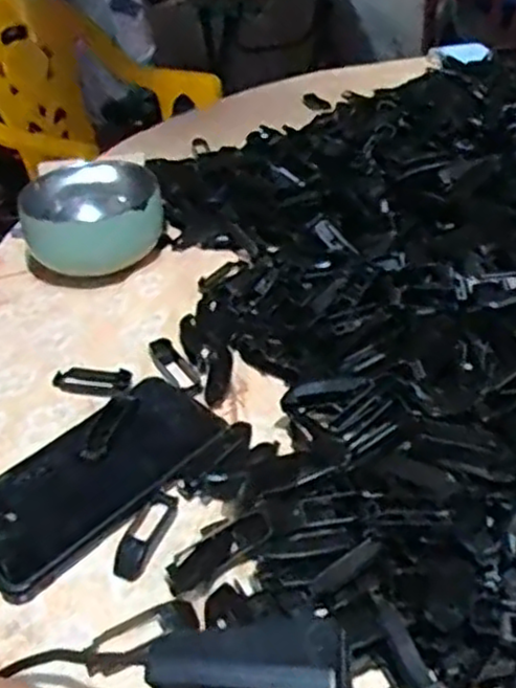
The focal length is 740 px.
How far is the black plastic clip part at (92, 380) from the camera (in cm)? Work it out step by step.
Endpoints: (52, 380), (131, 383)
Actual size: about 5.6 cm
Size in pixels = sqrt((131 - 52)^2 + (383 - 380)^2) = 79 px
Depth = focal length * actual size / size in pixels = 740 * 5.6 / 79 = 52.5 cm
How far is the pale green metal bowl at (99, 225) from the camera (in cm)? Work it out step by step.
Endpoints: (19, 218), (164, 218)
Actual size: about 13.0 cm
Size in pixels = 164 - 19 = 145 px
Depth = focal length * actual size / size in pixels = 740 * 13.0 / 145 = 66.3 cm
